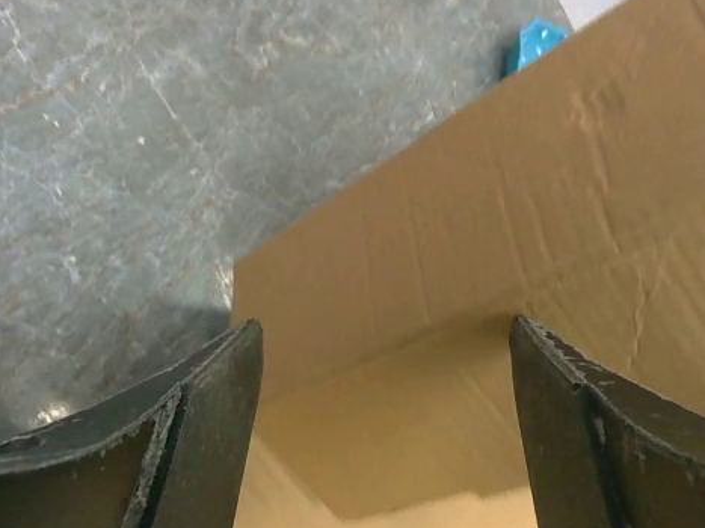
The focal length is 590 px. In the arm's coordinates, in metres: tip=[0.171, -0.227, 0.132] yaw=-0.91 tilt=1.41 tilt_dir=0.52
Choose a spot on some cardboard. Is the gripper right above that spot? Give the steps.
Cardboard: pixel (610, 199)
Going straight down, the gripper lands at: (300, 366)
Offset right in the picture ≈ 0.021 m
Offset up in the picture ≈ 0.023 m
Picture right, in the arm's axes = (cos(yaw), sin(yaw)) = (cos(-0.91), sin(-0.91)) = (0.614, -0.790)
Picture up, in the arm's axes = (-sin(yaw), cos(yaw)) = (0.790, 0.614)
Move = offset right · picture right + offset up · picture up = 0.021 · (0.614, -0.790) + 0.023 · (0.790, 0.614) = (0.031, -0.002) m
Goal = tip + move = (0.171, -0.227) + (0.031, -0.002) = (0.202, -0.229) m
Length of the move = √(0.031² + (-0.002)²) = 0.031 m
Lined up (within 0.02 m)? 0.031 ≥ 0.02, so no
